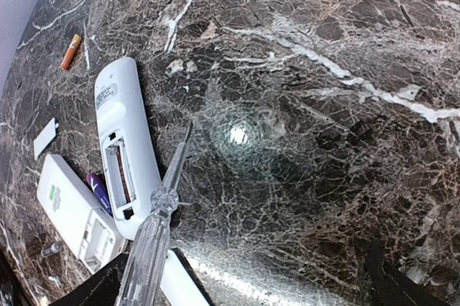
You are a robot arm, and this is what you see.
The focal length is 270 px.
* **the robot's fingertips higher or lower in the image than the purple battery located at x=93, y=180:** lower
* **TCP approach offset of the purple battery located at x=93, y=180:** 9.6 centimeters
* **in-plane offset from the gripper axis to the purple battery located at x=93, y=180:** left: 12.4 centimeters / down: 3.1 centimeters
